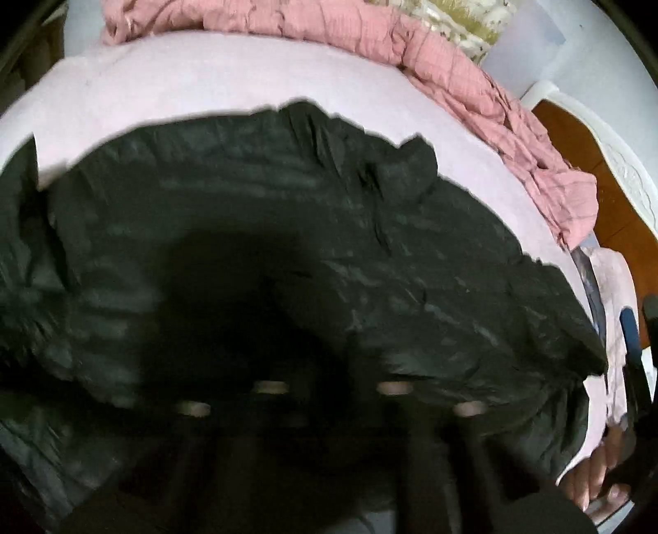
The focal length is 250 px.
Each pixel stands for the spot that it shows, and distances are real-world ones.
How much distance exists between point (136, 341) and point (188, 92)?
296 millimetres

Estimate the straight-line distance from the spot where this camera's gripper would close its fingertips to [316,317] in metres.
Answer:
0.014

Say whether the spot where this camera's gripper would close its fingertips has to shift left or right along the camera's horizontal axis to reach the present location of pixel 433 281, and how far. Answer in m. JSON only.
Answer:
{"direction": "right", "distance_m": 0.083}

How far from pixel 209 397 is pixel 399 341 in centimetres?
11.2

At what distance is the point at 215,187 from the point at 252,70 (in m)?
0.301

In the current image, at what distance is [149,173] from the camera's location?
0.136 metres

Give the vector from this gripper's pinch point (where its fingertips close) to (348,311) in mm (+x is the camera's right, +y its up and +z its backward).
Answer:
(12, 14, -12)

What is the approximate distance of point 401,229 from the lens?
19.8cm

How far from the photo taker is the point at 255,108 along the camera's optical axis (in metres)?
0.237

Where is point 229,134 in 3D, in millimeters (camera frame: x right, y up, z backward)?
(-77, 110, -166)

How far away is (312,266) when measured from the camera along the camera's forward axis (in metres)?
0.149

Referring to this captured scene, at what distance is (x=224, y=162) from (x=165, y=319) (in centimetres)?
11.7

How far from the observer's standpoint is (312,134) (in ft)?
0.621

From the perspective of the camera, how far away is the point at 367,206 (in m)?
0.193

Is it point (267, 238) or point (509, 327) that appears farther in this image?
point (509, 327)

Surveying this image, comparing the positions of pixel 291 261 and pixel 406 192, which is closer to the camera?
pixel 291 261

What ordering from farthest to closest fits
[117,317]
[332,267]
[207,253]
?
1. [332,267]
2. [207,253]
3. [117,317]

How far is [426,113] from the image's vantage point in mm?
431

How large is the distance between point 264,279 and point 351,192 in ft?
0.340

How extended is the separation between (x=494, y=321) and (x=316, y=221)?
0.609 feet

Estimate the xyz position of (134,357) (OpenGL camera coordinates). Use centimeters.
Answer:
(-9.3, -4.0, -9.1)

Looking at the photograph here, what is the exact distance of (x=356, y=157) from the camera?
0.218 m

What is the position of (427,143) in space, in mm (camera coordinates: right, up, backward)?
(111, 146, -238)

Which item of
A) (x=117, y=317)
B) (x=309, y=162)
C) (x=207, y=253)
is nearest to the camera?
(x=117, y=317)

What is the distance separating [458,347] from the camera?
0.164 metres

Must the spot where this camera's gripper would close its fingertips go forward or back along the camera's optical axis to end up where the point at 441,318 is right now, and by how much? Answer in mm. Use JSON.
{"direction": "forward", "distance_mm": 41}

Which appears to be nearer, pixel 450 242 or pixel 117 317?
pixel 117 317
